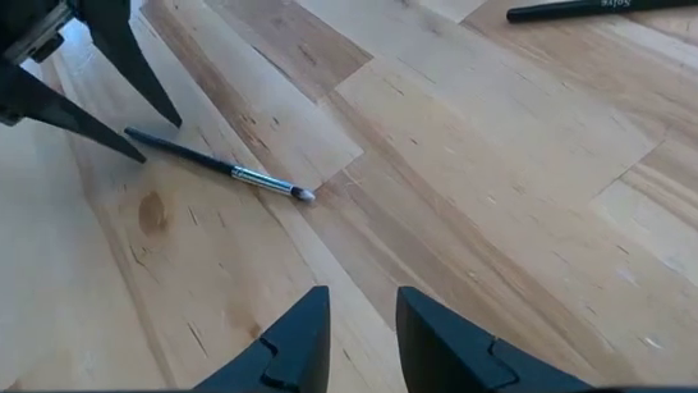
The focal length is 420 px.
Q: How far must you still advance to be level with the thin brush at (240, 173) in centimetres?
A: 12.1cm.
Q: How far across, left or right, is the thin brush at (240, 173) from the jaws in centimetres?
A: Left: 5.8cm.
